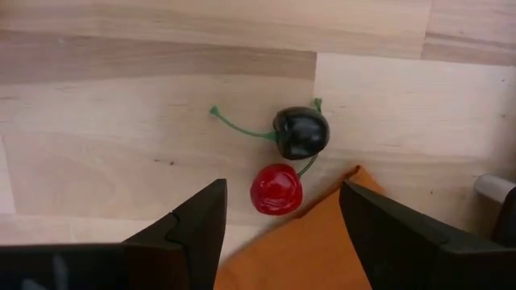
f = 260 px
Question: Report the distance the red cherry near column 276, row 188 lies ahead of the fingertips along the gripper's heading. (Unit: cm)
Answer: 1.1 cm

